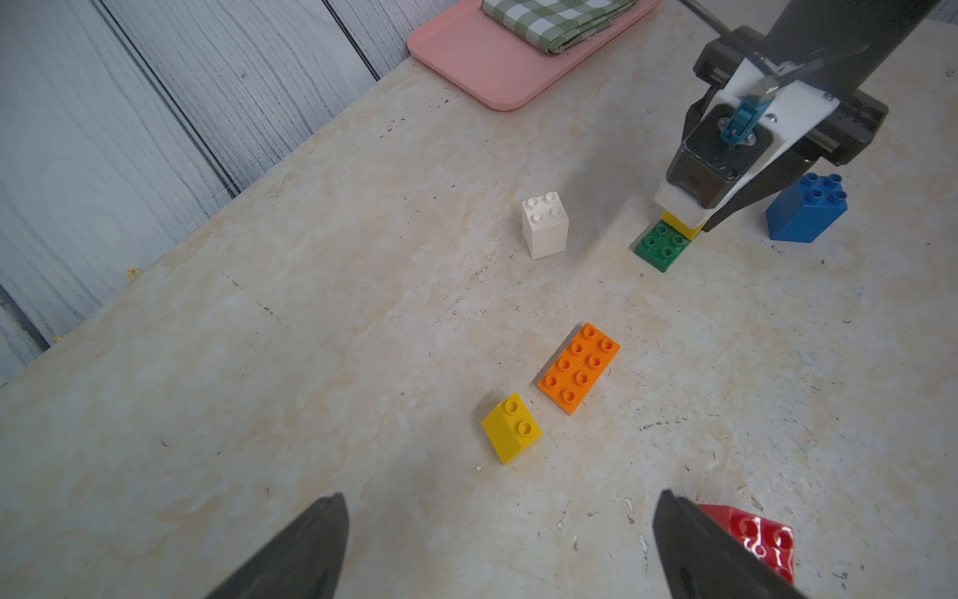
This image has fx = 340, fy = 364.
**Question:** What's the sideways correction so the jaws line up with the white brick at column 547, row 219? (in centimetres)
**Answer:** right by 4.8 centimetres

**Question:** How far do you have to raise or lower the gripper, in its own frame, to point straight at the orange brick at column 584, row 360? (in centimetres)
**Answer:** down by 5.5 centimetres

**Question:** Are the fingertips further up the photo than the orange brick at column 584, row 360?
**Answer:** no

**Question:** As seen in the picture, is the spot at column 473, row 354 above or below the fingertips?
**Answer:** above

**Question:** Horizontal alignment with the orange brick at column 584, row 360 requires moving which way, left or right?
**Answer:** right

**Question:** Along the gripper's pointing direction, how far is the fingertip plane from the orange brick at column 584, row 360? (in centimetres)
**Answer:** 14.5 centimetres

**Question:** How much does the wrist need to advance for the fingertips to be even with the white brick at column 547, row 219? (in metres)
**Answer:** 0.212 metres

